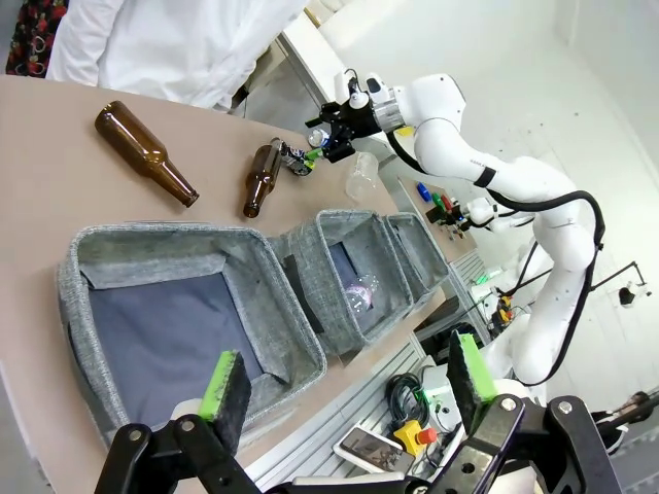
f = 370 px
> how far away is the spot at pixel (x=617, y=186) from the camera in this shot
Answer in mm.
Looks like 2520 mm.
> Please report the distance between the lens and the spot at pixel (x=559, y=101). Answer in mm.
Its depth is about 2667 mm.
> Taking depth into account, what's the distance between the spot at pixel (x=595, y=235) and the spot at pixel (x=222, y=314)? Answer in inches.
Looks like 30.2 in.
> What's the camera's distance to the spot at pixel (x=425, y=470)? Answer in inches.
I'd estimate 33.6 in.
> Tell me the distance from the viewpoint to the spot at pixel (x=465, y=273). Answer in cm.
I'd say 215.4 cm.
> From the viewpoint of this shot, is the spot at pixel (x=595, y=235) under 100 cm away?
yes
